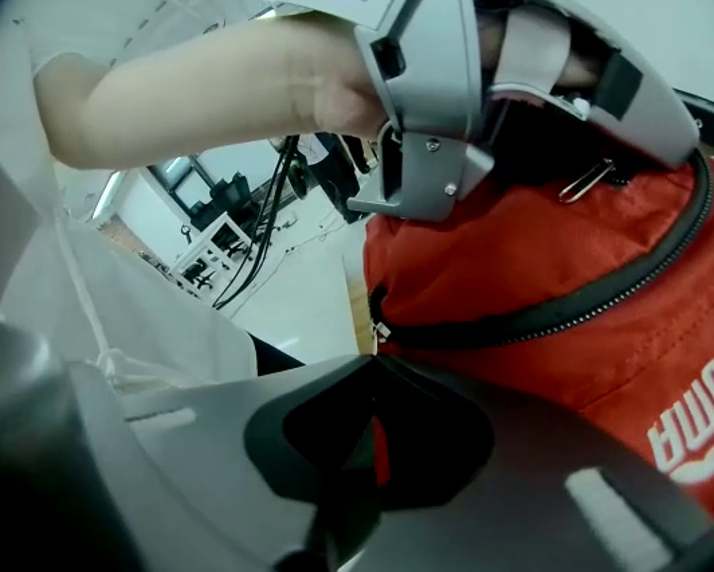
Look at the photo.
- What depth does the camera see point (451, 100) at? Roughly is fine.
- It's about 5cm away.
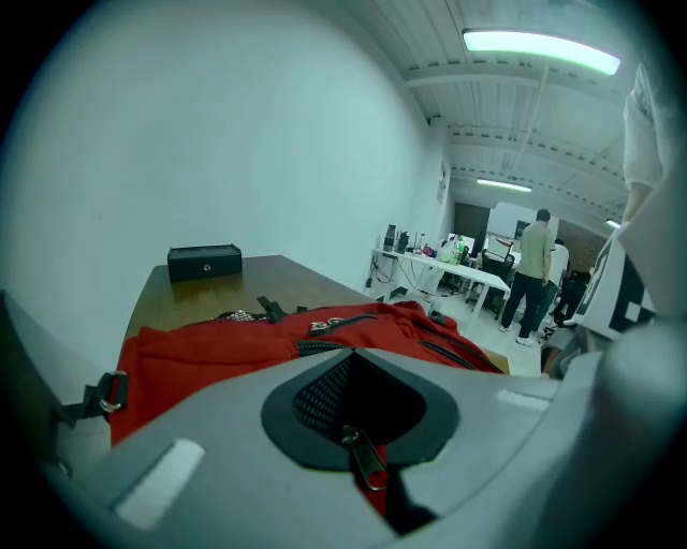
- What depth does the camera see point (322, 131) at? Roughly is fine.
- It's about 73cm away.
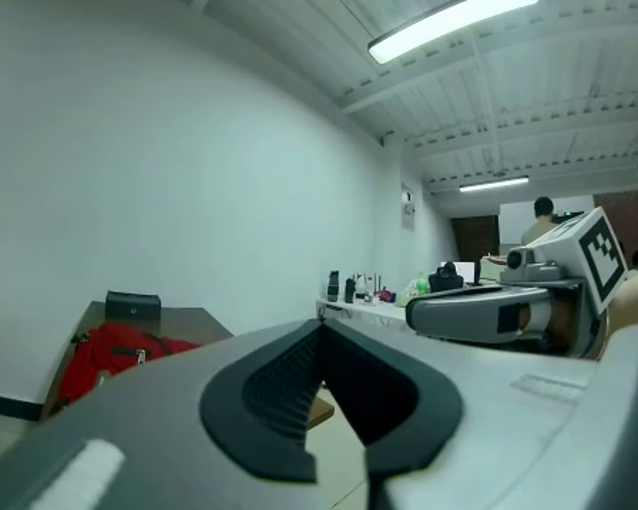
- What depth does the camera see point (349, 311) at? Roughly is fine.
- It's about 174cm away.
